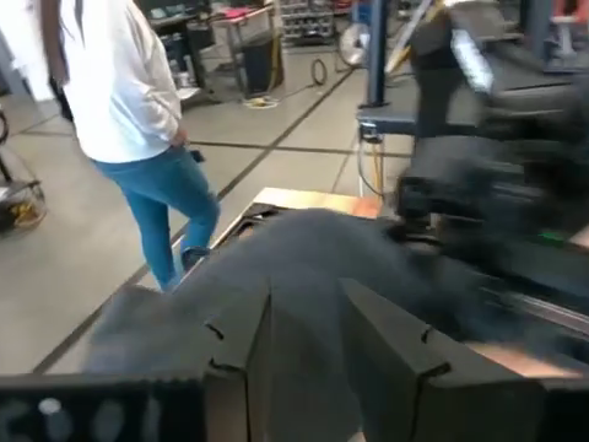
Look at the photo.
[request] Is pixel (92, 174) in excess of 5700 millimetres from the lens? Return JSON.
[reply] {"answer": false}
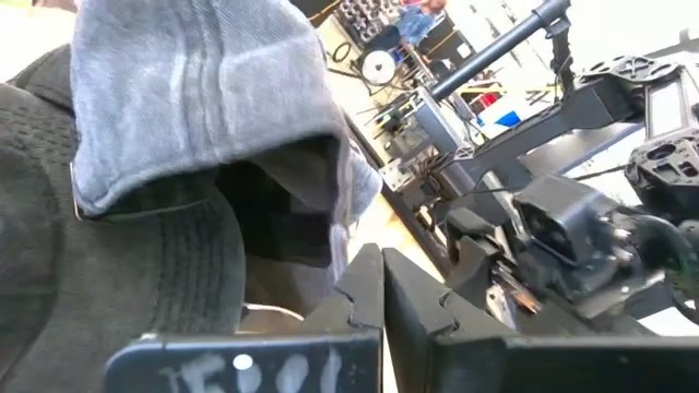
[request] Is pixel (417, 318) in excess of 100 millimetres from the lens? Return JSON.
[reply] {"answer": false}
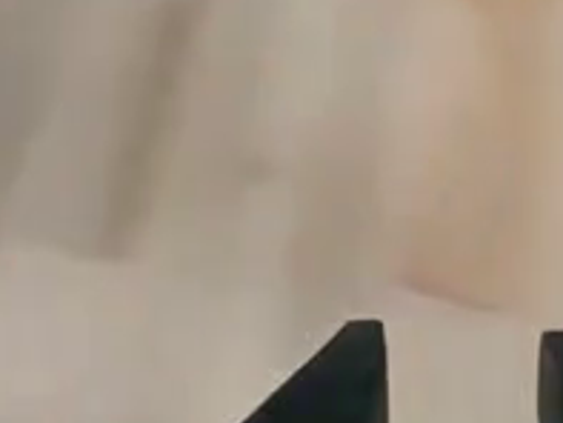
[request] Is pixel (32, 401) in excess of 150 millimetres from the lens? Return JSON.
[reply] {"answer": true}
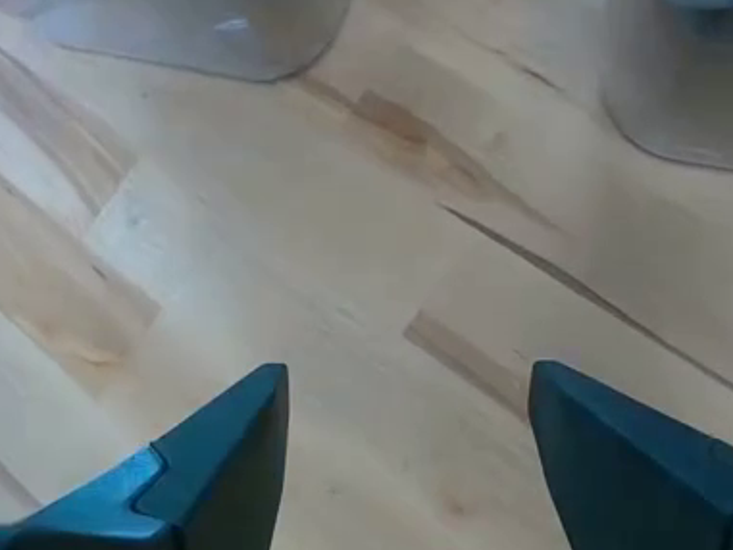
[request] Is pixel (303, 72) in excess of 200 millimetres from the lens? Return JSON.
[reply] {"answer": true}
